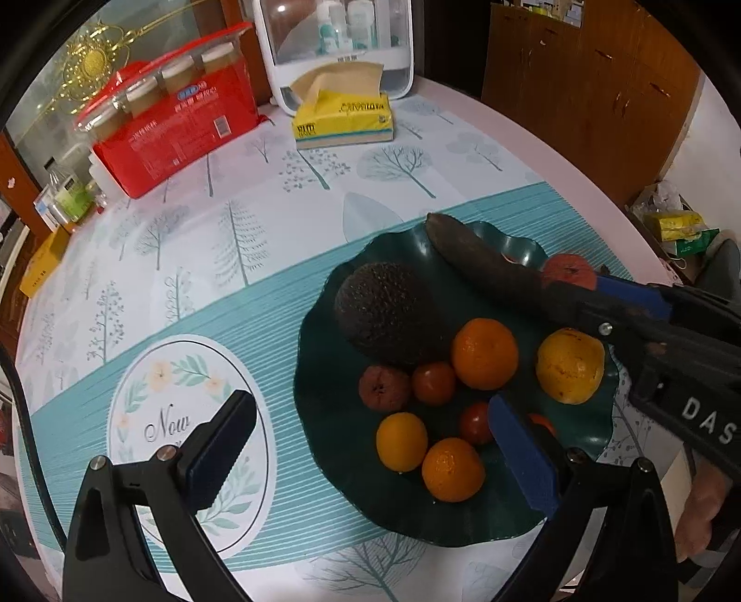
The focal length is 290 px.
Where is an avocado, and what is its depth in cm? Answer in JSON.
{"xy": [387, 312], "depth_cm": 15.7}
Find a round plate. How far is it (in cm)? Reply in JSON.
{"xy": [341, 427], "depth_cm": 16.8}
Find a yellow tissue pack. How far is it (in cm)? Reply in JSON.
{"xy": [343, 107], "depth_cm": 30.0}
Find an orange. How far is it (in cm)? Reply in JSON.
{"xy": [485, 356], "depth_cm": 15.8}
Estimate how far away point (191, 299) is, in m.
0.242
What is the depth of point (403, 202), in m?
0.280
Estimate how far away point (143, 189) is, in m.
0.349
